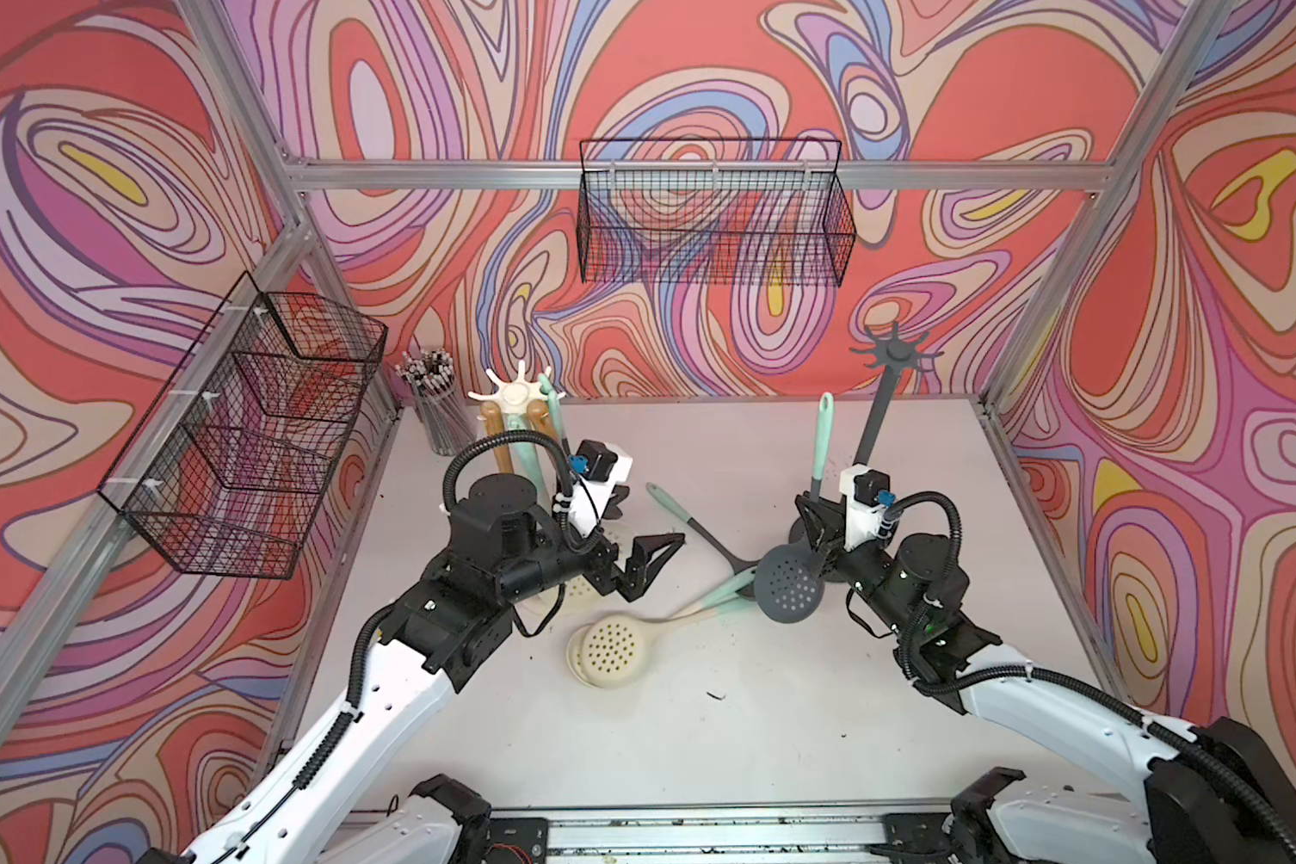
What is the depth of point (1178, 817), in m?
0.415
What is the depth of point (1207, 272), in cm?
76.7
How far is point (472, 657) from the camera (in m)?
0.506
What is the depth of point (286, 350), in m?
0.884
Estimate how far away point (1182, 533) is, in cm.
80.9
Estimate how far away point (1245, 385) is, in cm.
71.6
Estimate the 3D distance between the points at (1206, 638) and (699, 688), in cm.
63.0
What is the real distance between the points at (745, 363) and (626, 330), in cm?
24.0
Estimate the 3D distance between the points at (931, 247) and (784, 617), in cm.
65.3
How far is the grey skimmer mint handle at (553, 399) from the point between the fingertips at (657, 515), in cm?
16.8
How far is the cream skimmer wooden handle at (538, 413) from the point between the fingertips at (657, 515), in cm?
16.8
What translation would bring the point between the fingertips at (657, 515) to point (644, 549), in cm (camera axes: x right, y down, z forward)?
-1.1, 2.3, -10.0
